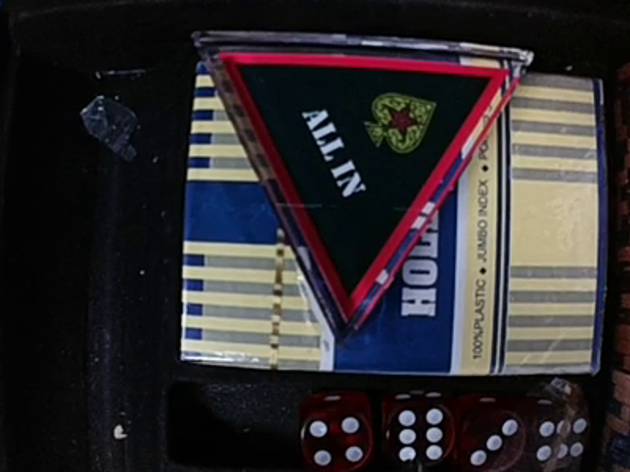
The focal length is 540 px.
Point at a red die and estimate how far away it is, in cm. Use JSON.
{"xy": [336, 435], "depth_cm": 11.0}
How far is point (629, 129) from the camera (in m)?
0.10
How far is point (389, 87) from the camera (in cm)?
10.4
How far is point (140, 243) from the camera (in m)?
0.13
